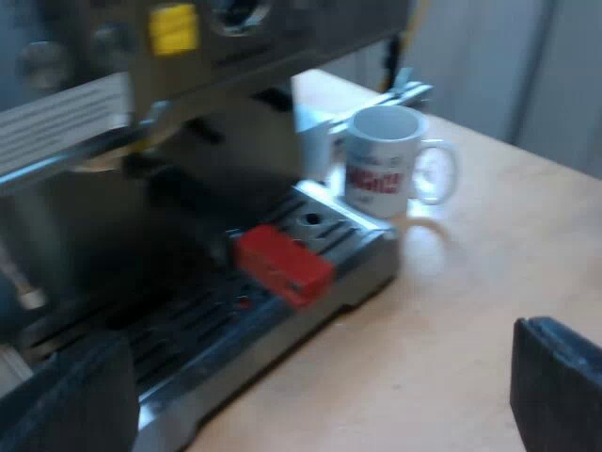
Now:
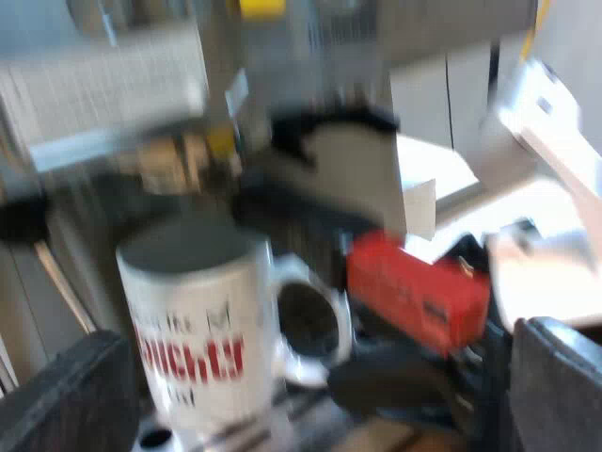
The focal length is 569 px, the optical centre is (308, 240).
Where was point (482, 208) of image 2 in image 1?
hidden
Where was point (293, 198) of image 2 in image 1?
[203, 201]
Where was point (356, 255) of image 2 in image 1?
[250, 252]
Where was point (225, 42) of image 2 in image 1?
[145, 82]
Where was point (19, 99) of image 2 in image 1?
out of view
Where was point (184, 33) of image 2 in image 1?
[112, 80]
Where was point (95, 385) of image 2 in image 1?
on the gripper
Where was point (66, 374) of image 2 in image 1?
on the gripper
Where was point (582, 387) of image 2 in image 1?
on the gripper
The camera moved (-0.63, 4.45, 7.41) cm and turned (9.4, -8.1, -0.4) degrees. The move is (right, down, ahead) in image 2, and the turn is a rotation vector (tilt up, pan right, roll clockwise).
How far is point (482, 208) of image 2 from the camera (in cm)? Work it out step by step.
In image 1: hidden, so can't triangulate
Estimated depth ≈ 63.4 cm
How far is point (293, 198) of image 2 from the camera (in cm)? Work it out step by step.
In image 1: (203, 201)
Lens distortion: small
Without the rotation = (203, 201) rotated by (-9.4, 8.1, 0.4) degrees = (285, 294)
Disparity in y = 294 - 198 = 96 px
Pixels from centre = 294 - 240 = 54 px
Depth = (focal length * move down - pixels from centre * move ahead) / disparity = (569 * 4.45 - 54 * 7.41) / 96 = (2532.05 - 400.14) / 96 = 2131.91 / 96 = 22.2 cm
